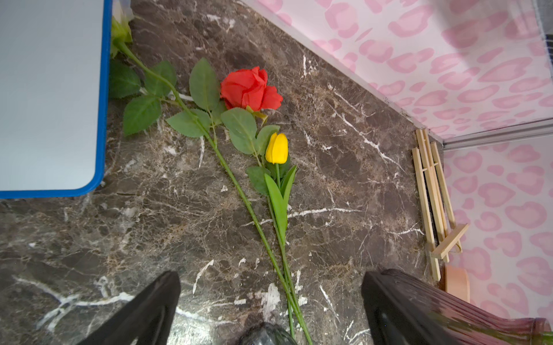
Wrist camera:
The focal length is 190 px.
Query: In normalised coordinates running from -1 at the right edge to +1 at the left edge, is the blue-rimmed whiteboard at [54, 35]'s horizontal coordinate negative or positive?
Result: positive
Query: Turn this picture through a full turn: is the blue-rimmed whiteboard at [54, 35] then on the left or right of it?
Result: left
